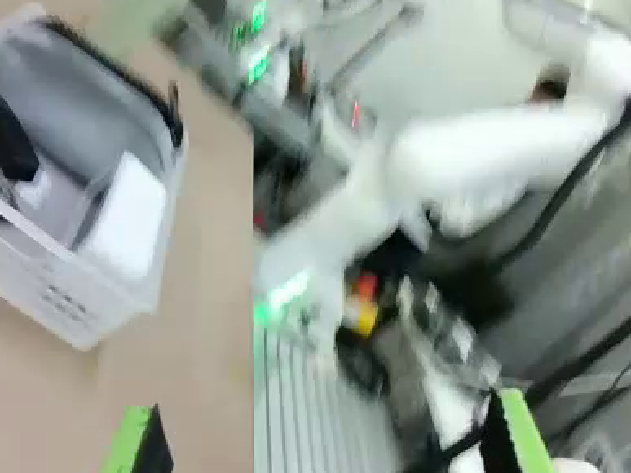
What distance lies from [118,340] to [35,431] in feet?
0.440

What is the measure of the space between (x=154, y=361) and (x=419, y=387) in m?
0.774

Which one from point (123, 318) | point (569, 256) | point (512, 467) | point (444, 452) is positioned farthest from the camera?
point (569, 256)

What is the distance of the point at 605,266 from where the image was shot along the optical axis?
3.652 m

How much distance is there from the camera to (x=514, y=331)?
396.2 centimetres

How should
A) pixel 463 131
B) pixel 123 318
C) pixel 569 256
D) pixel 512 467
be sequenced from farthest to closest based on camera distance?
pixel 569 256 > pixel 463 131 > pixel 123 318 > pixel 512 467

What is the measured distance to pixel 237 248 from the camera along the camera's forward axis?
75.9 cm

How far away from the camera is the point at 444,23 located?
10.585ft

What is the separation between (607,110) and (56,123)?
80.3 centimetres

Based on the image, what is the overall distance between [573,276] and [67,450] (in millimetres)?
3966

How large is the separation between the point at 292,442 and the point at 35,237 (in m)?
0.575

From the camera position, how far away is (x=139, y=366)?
0.483 m

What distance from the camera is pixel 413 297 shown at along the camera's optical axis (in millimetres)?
1417

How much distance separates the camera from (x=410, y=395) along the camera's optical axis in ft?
3.845

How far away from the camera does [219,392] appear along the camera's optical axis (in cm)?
54.8

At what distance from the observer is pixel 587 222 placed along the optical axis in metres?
3.943

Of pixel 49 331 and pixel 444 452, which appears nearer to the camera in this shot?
pixel 49 331

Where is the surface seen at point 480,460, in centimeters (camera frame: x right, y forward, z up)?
(32.5, 106.8, -43.3)

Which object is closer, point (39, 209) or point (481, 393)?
point (39, 209)

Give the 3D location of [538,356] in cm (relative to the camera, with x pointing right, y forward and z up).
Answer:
(149.0, 369.5, -78.8)

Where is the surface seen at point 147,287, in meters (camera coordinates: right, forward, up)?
(-0.118, 0.404, -0.036)

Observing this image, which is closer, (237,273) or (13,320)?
(13,320)

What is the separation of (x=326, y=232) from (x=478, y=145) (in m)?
0.287
